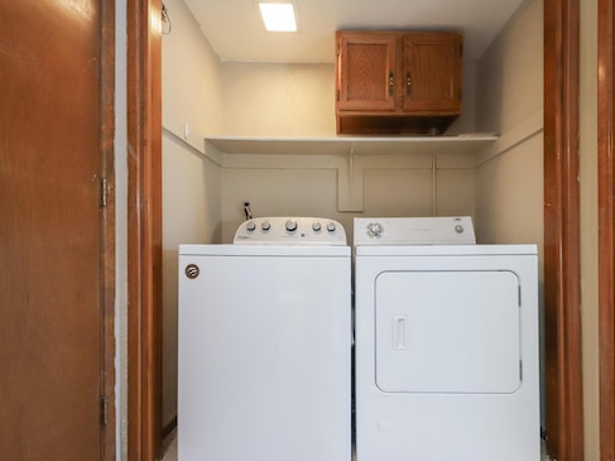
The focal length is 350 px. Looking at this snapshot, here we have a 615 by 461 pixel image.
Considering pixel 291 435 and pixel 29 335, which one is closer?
pixel 29 335

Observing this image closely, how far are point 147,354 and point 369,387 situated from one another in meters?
0.88

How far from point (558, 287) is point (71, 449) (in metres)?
1.82

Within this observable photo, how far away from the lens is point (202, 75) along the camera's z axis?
86.3 inches

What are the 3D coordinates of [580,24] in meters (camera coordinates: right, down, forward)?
(1.07, -0.80, 1.30)

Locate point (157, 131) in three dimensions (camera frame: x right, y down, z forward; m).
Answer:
(-0.60, -0.39, 1.49)

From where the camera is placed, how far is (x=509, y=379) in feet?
4.28

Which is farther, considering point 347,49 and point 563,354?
point 347,49

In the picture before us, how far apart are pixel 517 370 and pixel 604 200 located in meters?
0.73

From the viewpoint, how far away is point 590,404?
1.19 metres

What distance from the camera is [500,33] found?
204cm

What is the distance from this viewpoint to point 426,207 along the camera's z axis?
2418mm

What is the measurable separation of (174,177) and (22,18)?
802mm

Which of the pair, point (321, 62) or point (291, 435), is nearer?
point (291, 435)

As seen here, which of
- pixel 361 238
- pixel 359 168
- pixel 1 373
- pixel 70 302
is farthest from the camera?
pixel 359 168

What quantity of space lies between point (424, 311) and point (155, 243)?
1.12m

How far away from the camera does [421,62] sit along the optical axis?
6.62 feet

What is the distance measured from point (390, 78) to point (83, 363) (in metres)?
1.97

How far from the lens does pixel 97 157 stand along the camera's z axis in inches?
52.4

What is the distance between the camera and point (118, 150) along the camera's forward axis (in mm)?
1394

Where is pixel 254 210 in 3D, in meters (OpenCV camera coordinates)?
(-0.36, -0.14, 2.52)

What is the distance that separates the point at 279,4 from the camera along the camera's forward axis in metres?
1.92

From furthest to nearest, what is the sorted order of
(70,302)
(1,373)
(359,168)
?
(359,168) > (70,302) > (1,373)
